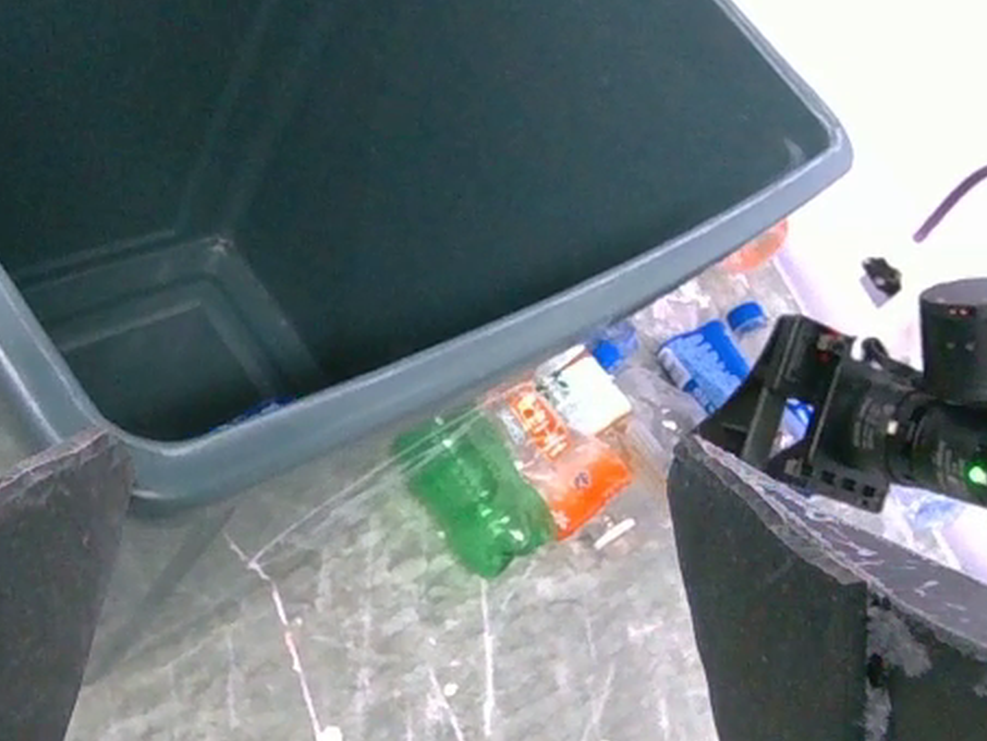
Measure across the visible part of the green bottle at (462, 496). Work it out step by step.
Actual span ≈ 5.7 cm
Opposite edges: (433, 515), (512, 464)
Span in the image = √((512 - 433)² + (515 - 464)²) = 94 px
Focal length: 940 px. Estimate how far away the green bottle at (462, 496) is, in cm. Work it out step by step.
Distance = focal length · actual span / span in the image = 940 · 5.7 / 94 = 57.0 cm
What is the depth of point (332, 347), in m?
0.583
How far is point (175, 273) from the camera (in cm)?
59.3
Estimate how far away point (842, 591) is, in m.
0.088
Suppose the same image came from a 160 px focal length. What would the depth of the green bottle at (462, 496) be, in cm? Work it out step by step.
Distance = focal length · actual span / span in the image = 160 · 5.7 / 94 = 9.7 cm
